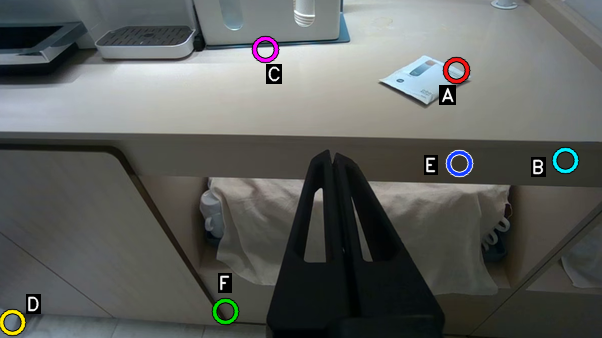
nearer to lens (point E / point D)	Point E
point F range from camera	106.5 centimeters
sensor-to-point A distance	57.3 centimeters
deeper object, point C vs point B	Point C
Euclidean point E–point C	43.2 centimeters
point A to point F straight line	95.7 centimeters
